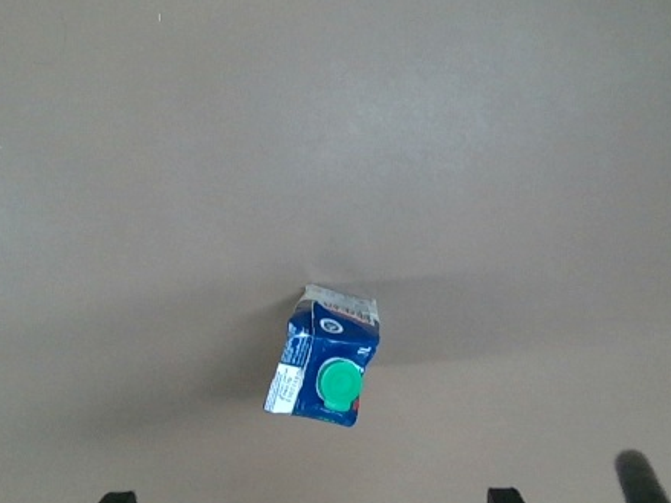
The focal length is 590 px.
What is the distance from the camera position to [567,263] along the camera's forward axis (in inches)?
24.21

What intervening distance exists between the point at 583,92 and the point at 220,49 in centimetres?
36.4

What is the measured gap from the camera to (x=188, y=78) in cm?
59.6

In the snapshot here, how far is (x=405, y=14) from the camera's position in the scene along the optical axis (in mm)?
590

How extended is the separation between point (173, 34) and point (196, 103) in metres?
0.068

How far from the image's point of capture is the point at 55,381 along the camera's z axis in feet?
2.058

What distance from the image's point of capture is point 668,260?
24.19 inches

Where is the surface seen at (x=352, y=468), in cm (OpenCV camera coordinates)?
(1.9, 23.9, 63.8)

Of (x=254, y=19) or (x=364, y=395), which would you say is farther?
(x=364, y=395)

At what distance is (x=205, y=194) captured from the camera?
608 mm

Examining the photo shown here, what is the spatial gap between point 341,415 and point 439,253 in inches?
9.67

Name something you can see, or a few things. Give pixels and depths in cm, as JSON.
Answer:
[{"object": "milk", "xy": [326, 370], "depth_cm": 42.1}]

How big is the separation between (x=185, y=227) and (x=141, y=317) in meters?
0.106

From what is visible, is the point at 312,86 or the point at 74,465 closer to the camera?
the point at 312,86

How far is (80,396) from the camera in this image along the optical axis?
629mm

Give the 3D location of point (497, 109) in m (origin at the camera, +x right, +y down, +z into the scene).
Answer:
(0.163, -0.143, 0.599)

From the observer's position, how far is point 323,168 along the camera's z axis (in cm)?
60.5
